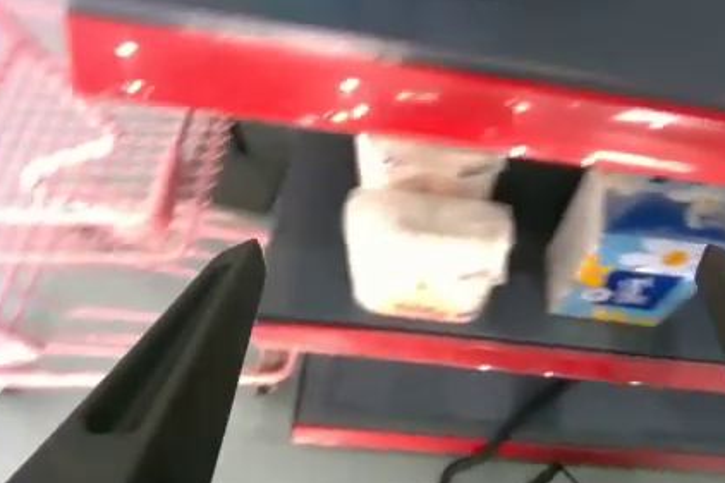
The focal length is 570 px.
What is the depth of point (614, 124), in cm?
30.5
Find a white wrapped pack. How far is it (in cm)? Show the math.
Pixel: (428, 251)
Edges: (348, 248), (505, 265)
Size in the image = sqrt((505 - 348)^2 + (265 - 248)^2) = 158 px
Physical size: about 16.2 cm
Distance from the camera = focal length * physical size / size in the image = 570 * 16.2 / 158 = 58.4 cm
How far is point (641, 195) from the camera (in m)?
0.539
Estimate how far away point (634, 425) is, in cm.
104.8
